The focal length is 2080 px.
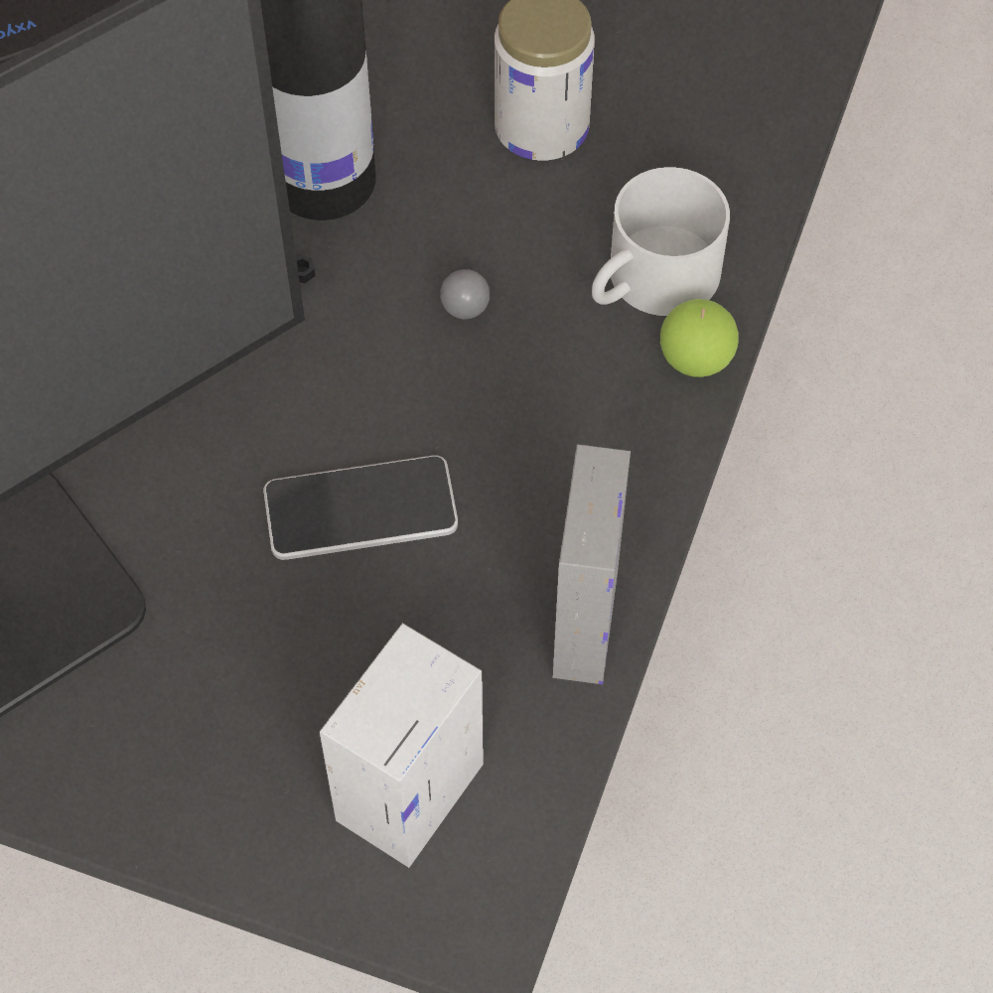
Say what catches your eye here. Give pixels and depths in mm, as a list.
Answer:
- ball (465, 294): 1647 mm

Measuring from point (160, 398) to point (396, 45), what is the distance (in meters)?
0.496

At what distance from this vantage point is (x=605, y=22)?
6.033 ft

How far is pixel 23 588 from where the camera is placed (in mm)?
1545

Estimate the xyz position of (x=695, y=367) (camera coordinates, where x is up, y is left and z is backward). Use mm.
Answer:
(100, -155, -1617)

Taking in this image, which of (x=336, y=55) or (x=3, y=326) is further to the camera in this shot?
(x=336, y=55)

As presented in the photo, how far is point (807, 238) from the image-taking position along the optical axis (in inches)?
105.61

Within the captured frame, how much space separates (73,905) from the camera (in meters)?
2.236

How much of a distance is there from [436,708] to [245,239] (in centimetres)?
34.6

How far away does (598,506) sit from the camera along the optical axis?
4.548 ft

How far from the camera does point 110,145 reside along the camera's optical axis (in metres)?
1.252

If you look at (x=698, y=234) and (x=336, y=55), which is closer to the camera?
(x=336, y=55)

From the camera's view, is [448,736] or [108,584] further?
[108,584]

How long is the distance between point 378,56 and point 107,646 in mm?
605

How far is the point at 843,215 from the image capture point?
2701mm

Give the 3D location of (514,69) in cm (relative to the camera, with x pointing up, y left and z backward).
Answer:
(34.3, -1.5, -166.6)

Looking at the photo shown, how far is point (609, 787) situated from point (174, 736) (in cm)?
89.5

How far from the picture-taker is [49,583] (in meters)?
1.547
